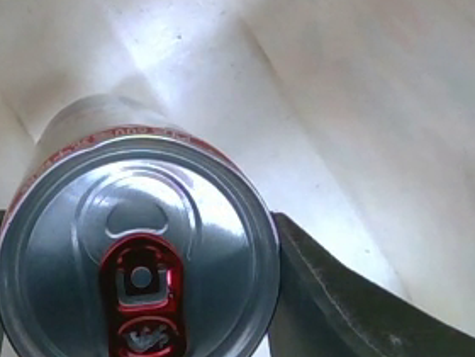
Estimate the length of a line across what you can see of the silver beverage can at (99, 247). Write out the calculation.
Physical span ~ 5.2 cm
Edges: (10, 203), (265, 331)
Apparent span = sqrt((265 - 10)**2 + (331 - 203)**2) = 285 px
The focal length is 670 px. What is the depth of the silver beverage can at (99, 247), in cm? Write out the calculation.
Depth = focal length * physical span / apparent span = 670 * 5.2 / 285 = 12.2 cm
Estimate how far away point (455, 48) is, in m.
0.124
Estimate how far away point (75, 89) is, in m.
0.290
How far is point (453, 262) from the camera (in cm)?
20.9
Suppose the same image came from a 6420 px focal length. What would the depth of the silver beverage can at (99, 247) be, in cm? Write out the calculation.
Depth = focal length * physical span / apparent span = 6420 * 5.2 / 285 = 117.1 cm
